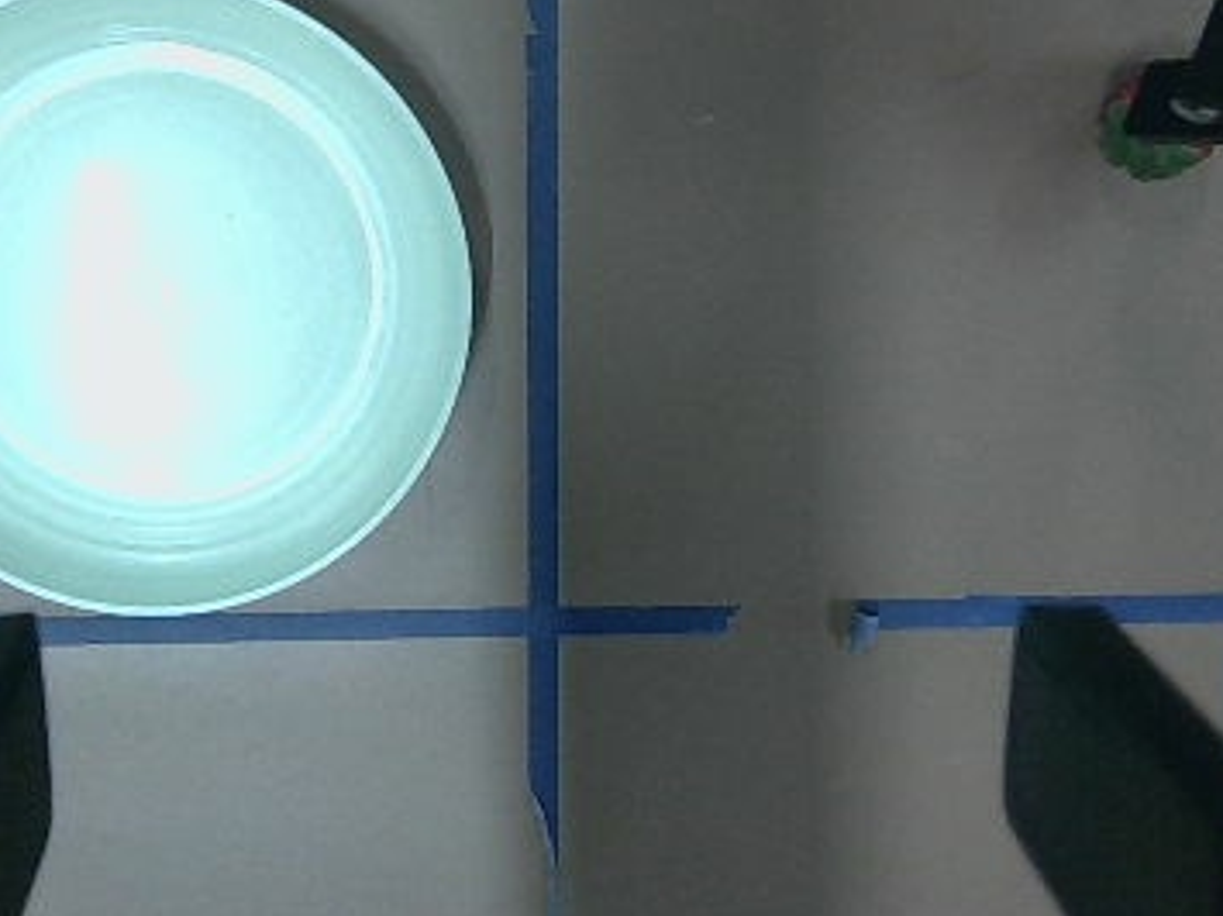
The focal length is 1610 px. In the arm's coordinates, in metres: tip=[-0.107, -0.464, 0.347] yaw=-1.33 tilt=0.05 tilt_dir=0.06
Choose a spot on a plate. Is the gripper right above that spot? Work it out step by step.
Plate: pixel (149, 277)
Going straight down, the gripper lands at: (463, 224)
Error right in the picture ≈ -0.097 m
Error up in the picture ≈ -0.016 m
Picture right, in the arm's axes = (cos(yaw), sin(yaw)) = (cos(-1.33), sin(-1.33)) = (0.238, -0.971)
Picture up, in the arm's axes = (-sin(yaw), cos(yaw)) = (0.971, 0.238)
Move = error right · picture right + error up · picture up = -0.097 · (0.238, -0.971) + (-0.016) · (0.971, 0.238) = (-0.039, 0.090) m
New position = tip + move = (-0.107, -0.464) + (-0.039, 0.090) = (-0.146, -0.374) m
Length of the move = √((-0.039)² + 0.090²) = 0.098 m
Lined up (within 0.02 m)? 0.098 ≥ 0.02, so no
